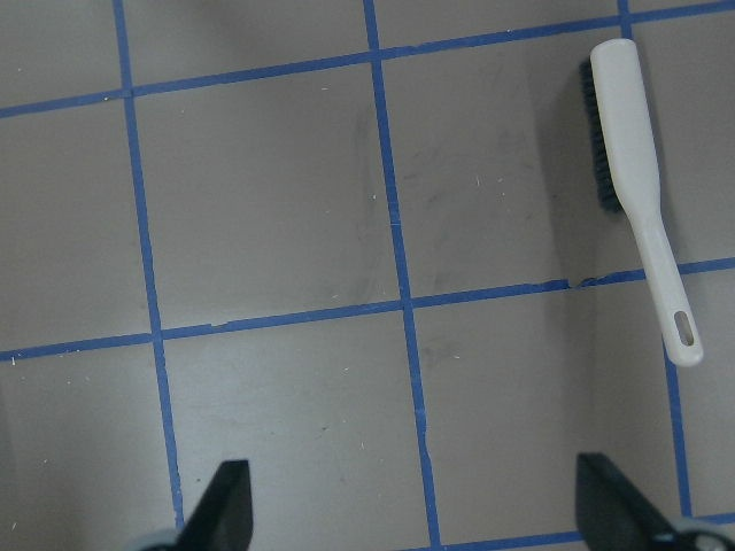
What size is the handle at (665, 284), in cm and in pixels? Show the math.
True span ≈ 12.3 cm
Edge pixels: (645, 219), (690, 366)
Apparent span = √((690 - 645)² + (366 - 219)²) = 154 px
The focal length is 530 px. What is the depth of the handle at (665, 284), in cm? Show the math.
Depth = focal length × true span / apparent span = 530 × 12.3 / 154 = 42.3 cm
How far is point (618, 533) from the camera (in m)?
0.120
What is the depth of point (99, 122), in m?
0.516
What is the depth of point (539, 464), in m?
0.506
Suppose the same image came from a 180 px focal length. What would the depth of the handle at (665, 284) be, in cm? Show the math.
Depth = focal length × true span / apparent span = 180 × 12.3 / 154 = 14.4 cm
